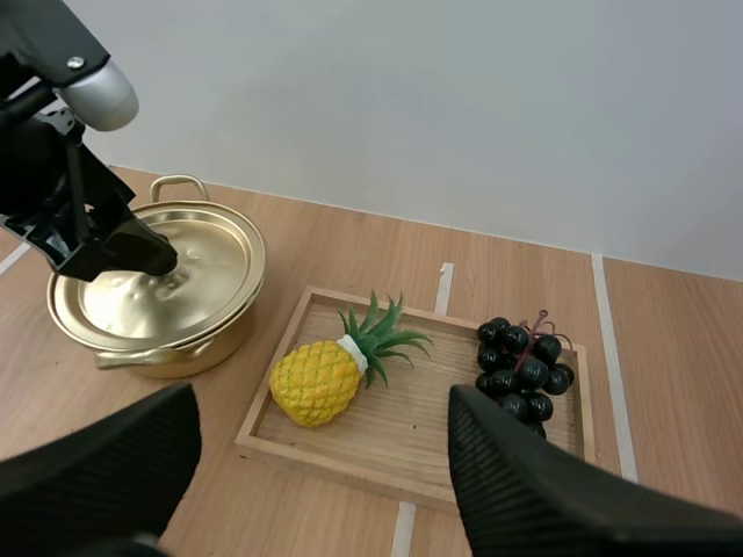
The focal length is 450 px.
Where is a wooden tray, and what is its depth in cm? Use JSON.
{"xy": [383, 447], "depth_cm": 34.7}
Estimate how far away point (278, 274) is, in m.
0.47
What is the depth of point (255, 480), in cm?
33.4
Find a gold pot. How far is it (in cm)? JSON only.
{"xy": [171, 325], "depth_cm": 33.6}
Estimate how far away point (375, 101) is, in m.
0.44
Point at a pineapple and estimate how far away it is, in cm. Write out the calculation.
Pixel: (316, 380)
Endpoints: (278, 402), (392, 328)
Size in the image = sqrt((392 - 278)**2 + (402 - 328)**2) = 136 px
Physical size ~ 10.4 cm
Depth = focal length * physical size / size in the image = 450 * 10.4 / 136 = 34.4 cm
